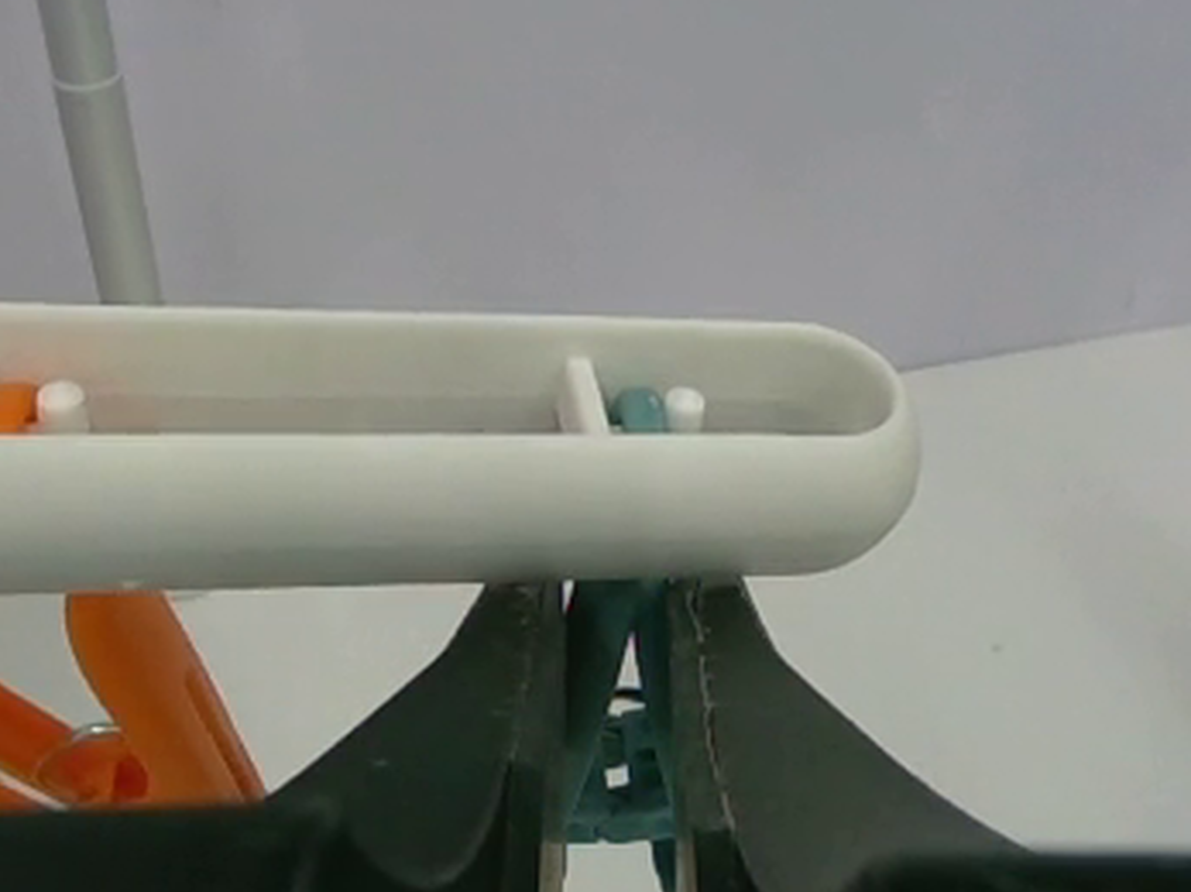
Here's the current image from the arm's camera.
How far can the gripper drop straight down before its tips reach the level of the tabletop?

36.5cm

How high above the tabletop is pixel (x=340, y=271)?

12.0cm

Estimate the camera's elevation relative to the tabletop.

47.6cm

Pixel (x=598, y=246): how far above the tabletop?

11.5cm

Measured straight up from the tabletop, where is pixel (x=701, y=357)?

40.1cm

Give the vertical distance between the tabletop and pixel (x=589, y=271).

10.0cm

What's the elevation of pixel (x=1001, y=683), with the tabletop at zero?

0.0cm

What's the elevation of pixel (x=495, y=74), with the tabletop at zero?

21.1cm

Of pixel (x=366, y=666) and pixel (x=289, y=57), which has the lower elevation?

Pixel (x=366, y=666)

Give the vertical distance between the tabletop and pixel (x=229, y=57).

23.0cm

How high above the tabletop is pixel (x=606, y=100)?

19.4cm

